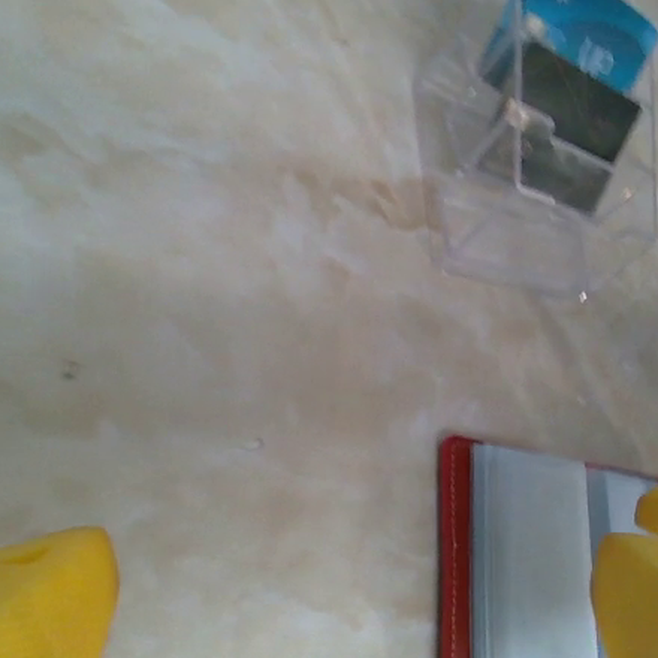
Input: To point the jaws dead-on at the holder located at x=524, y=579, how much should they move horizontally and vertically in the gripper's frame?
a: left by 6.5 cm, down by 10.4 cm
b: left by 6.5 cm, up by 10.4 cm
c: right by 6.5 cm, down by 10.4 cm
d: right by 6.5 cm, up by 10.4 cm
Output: c
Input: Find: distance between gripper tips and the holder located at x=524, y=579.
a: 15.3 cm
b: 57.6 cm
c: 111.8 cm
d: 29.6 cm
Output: a
